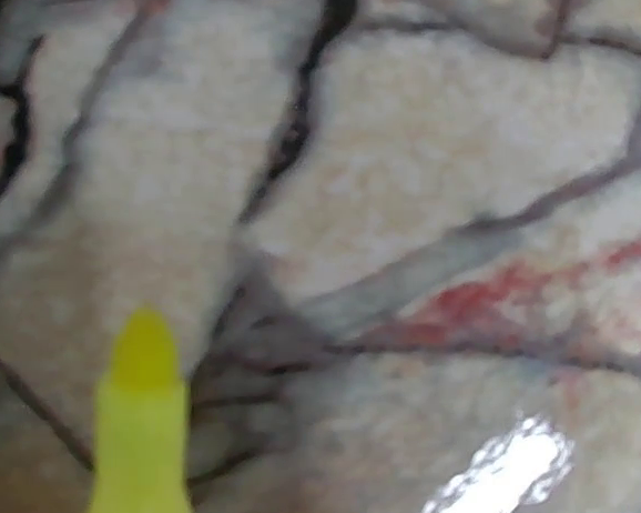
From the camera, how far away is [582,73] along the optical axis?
95mm

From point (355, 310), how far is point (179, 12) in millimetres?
43

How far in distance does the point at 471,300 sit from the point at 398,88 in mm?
28

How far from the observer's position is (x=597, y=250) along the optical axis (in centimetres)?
9.7

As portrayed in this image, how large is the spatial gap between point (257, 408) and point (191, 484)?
14mm

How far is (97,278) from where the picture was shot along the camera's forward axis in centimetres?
9.0

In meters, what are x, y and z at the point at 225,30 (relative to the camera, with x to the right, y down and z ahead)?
(-0.011, -0.028, 0.090)

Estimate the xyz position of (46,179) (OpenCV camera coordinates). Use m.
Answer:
(-0.034, -0.010, 0.089)

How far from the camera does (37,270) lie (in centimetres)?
9.0

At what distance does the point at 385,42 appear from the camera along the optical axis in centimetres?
9.2

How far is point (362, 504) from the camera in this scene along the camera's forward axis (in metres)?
0.10

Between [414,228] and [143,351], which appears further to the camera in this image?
[414,228]

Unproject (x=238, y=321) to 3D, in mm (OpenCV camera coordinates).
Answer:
(-10, 8, 93)

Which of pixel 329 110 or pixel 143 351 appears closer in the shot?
pixel 143 351

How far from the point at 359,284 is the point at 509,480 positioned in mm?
36

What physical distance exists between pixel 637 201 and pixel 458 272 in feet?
0.10

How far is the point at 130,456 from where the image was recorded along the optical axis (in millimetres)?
60

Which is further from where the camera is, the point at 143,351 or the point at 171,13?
the point at 171,13

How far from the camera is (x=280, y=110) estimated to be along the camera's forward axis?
0.09 meters

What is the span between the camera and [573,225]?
97 mm
